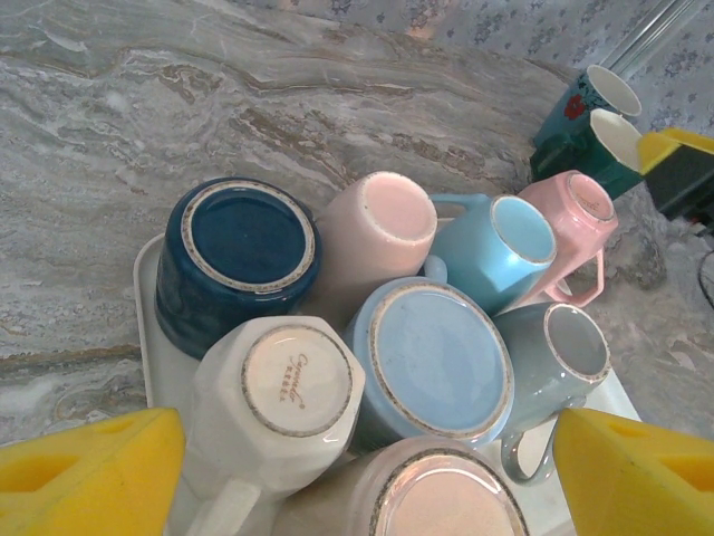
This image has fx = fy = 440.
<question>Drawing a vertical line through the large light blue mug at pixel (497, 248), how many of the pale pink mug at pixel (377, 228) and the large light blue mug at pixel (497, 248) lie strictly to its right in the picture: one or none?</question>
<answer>None.</answer>
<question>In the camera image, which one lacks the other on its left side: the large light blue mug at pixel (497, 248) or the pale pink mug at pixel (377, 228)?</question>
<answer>The pale pink mug.</answer>
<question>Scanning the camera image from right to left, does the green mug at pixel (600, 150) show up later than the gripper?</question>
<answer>No.</answer>
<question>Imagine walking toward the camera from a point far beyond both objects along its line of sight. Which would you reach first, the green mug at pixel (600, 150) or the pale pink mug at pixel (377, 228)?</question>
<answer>The green mug.</answer>
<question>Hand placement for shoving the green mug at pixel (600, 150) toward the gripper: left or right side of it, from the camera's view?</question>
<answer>Right.</answer>
